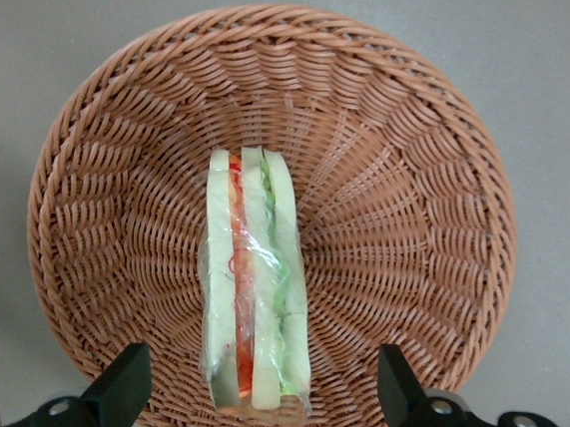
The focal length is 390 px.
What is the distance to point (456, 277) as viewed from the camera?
24.9cm

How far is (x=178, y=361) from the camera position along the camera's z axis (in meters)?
0.29

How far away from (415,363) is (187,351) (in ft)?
0.56

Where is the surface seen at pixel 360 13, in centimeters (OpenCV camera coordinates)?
(4.8, -12.6, 24.5)

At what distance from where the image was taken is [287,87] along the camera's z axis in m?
0.24

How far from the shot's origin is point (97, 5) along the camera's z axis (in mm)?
256

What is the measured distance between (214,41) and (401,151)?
13.2 centimetres

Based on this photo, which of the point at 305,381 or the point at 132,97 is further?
the point at 132,97

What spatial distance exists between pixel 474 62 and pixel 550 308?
19.0cm

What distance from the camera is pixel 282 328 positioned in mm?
181

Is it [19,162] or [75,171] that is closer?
[75,171]

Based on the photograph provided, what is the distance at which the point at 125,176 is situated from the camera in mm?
267

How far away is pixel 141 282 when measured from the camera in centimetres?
28.6

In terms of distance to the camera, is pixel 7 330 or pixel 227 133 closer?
pixel 227 133

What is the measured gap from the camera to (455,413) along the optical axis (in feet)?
0.32

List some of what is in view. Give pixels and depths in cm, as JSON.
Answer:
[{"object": "sandwich", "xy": [252, 300], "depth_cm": 18.5}, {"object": "basket", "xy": [403, 181], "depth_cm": 25.9}]

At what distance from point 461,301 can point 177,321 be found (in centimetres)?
20.2

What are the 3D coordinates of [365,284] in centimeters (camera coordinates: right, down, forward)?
(5.8, 5.1, 27.6)
